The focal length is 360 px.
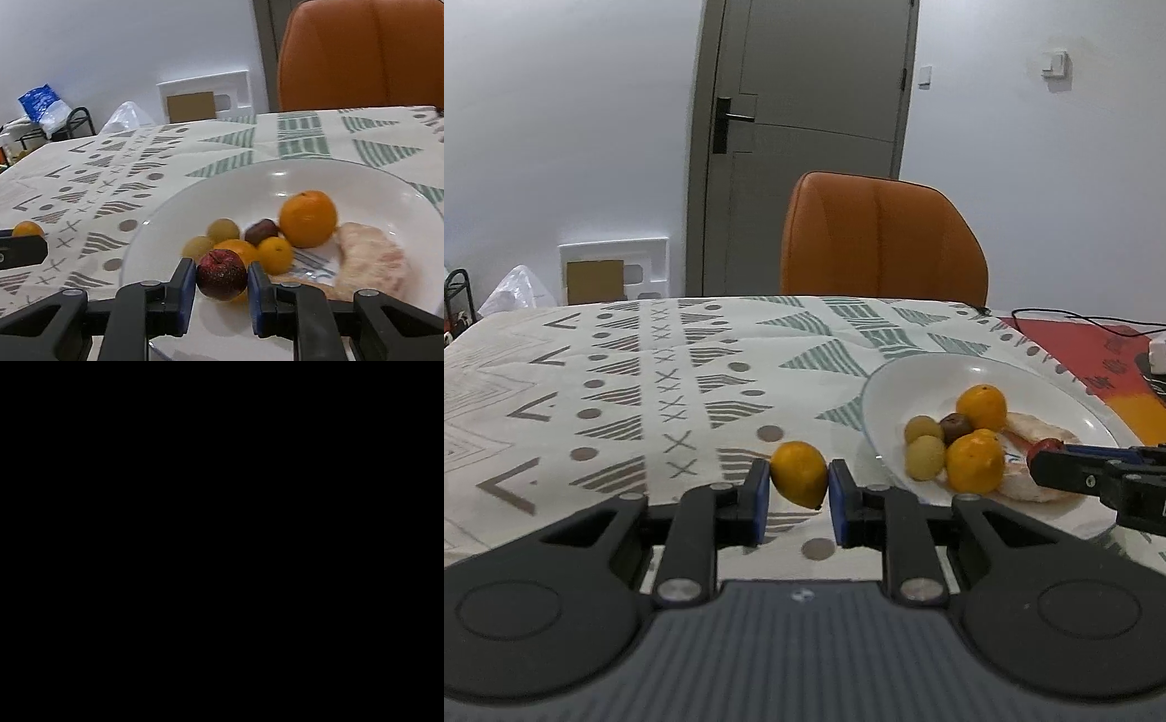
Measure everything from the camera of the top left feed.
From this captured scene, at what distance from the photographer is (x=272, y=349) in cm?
18.2

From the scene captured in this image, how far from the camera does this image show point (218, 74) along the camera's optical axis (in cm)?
168.1

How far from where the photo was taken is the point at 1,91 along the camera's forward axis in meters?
1.997

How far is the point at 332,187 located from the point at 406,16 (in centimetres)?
59.9

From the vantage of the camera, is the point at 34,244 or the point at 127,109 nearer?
the point at 34,244

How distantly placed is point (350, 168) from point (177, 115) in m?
1.585

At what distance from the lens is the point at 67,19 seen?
5.559 ft

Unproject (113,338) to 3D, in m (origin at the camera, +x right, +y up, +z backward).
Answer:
(-0.022, -0.032, -0.067)

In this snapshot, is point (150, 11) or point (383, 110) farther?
point (150, 11)

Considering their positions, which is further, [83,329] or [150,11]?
[150,11]

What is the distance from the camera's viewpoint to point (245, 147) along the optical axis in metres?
0.421

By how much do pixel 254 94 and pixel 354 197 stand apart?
60.12 inches

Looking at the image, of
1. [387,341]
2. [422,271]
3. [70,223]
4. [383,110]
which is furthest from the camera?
[383,110]

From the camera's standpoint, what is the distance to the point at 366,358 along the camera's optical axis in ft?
0.233

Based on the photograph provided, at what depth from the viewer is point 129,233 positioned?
311 millimetres

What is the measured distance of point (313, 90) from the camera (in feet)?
2.151

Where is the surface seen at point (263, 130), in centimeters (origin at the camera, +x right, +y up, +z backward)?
(5.3, 6.4, -45.6)

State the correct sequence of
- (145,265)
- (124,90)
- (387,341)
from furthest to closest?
(124,90) > (145,265) > (387,341)

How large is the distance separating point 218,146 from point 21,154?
2.076 m

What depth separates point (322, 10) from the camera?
2.187ft

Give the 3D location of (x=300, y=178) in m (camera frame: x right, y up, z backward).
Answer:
(0.064, 0.002, -0.287)

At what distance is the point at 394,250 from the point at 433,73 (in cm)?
62.1

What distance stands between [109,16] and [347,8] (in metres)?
1.383
